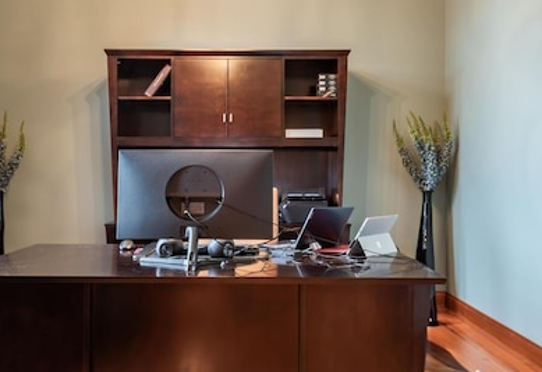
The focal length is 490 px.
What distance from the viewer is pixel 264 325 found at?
72.6 inches

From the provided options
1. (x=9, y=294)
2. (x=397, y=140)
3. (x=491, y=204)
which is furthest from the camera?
(x=397, y=140)

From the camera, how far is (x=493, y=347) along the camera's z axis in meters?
3.30

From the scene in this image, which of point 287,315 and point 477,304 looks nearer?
point 287,315

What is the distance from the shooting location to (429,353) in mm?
3179

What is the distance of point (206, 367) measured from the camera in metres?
1.85

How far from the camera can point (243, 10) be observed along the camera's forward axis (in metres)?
4.20

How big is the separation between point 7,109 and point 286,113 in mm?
2422

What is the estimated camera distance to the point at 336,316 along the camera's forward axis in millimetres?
1823

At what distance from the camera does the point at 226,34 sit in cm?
419

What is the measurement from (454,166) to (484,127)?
56cm

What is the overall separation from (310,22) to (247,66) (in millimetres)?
835

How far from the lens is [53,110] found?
414 centimetres

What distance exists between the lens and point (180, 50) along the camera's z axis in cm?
380

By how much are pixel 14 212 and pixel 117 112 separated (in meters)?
1.34

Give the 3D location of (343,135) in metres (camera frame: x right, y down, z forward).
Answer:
(0.57, -0.40, 3.87)

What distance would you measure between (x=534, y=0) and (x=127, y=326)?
9.55 feet

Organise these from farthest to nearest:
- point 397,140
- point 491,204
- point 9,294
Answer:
point 397,140 → point 491,204 → point 9,294

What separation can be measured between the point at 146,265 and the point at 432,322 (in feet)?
8.76

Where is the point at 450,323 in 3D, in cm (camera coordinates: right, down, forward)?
(139, 107, 386)

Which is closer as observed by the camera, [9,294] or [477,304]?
[9,294]

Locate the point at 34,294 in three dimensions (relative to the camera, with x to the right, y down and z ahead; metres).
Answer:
(-0.88, 0.40, 1.77)

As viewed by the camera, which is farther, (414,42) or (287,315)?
(414,42)
